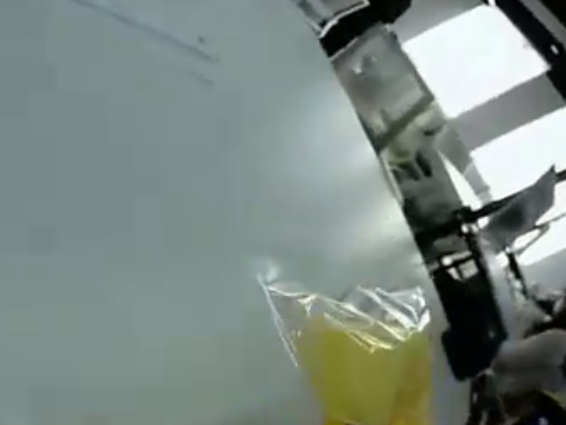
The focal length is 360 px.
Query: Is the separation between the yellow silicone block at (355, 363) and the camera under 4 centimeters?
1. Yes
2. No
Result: 2
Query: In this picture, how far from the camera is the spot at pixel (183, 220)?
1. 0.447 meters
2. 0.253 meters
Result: 2
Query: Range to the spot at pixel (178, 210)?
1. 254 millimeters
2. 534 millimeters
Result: 1
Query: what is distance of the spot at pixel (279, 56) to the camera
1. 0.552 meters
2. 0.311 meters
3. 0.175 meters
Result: 1
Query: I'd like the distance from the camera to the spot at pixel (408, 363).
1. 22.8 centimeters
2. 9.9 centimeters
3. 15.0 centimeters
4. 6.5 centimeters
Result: 2
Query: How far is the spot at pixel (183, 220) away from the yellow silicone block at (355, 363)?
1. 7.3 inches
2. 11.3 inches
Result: 1
